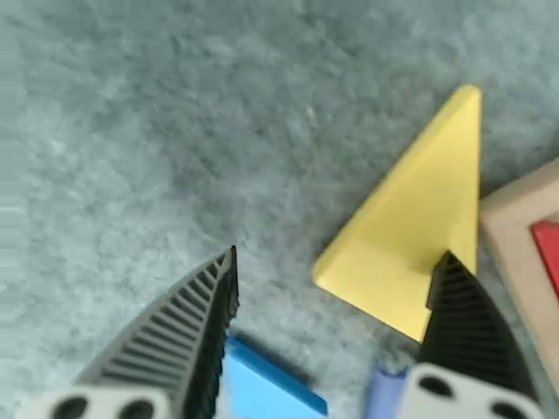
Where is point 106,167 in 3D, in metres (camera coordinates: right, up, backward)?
(-0.056, 0.015, -0.130)

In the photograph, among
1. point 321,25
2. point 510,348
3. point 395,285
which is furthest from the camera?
point 395,285

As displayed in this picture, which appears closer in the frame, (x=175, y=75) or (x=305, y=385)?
(x=175, y=75)

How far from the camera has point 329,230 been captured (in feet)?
0.449

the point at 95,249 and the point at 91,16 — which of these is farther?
the point at 95,249

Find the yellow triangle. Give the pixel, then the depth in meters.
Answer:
(419,236), 0.132 meters

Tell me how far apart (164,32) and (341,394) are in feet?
0.495

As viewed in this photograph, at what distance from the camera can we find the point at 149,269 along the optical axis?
5.69 inches

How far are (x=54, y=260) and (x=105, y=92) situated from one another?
66 millimetres

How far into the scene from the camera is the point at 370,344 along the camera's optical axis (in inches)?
6.10

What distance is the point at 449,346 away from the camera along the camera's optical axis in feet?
0.285

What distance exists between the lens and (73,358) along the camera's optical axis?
16.2 cm

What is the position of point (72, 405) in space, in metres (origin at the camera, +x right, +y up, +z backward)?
(-0.038, -0.036, -0.073)

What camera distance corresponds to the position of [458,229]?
0.130m

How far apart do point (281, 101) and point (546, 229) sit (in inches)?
3.56

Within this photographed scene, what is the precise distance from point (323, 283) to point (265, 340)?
0.121 ft

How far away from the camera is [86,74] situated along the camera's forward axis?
0.119m

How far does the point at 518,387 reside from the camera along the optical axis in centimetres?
7.5
